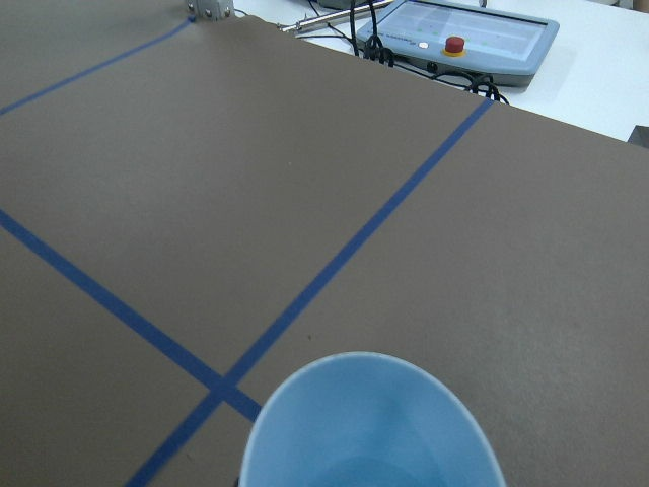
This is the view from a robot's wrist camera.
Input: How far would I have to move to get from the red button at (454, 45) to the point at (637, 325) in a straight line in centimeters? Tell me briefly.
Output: 53.7 centimetres or so.
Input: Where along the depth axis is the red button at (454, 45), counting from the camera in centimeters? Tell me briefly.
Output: Around 70.7 centimetres.
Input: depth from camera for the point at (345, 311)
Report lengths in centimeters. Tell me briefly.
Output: I'd estimate 31.0 centimetres.
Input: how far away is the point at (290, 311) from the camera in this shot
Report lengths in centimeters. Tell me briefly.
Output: 31.0 centimetres, roughly.
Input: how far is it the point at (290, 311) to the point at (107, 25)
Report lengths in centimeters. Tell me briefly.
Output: 53.5 centimetres
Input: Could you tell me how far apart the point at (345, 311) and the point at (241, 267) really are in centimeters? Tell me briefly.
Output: Around 8.3 centimetres.
